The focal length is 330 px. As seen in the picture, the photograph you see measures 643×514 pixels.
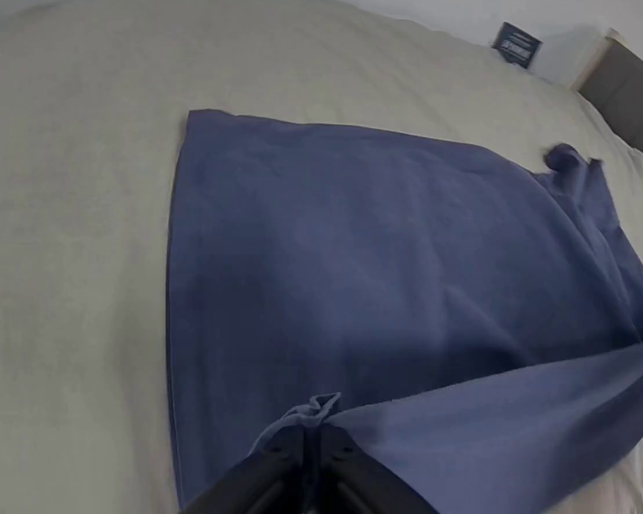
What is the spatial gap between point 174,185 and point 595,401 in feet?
1.181

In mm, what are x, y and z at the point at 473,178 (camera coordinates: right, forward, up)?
(168, 337, 91)

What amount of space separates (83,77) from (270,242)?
1.158ft

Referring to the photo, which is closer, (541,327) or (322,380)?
(322,380)

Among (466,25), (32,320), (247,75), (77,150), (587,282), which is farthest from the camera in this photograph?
(466,25)

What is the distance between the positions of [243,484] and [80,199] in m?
0.249

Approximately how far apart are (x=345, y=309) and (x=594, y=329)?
0.278m

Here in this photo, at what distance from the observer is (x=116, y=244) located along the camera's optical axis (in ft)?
0.660

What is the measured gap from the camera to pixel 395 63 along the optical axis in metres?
0.482

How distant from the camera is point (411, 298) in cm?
23.3

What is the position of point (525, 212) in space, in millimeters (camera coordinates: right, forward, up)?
(229, 326, 55)

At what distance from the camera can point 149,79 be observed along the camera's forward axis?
0.318 m

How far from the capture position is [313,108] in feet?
1.099

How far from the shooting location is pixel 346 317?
0.212 metres

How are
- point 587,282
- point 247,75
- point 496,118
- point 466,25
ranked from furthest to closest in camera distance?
point 466,25 > point 496,118 > point 247,75 > point 587,282

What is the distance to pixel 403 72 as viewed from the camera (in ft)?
1.521

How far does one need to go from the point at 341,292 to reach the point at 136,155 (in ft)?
0.685

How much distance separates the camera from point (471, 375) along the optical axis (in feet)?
0.687

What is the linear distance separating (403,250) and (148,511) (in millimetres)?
249

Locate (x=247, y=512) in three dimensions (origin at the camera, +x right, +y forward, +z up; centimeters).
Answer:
(-1.6, 5.6, -5.6)

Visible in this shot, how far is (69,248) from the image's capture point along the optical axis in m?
0.191

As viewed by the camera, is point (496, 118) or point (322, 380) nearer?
point (322, 380)

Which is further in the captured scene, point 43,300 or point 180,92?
point 180,92
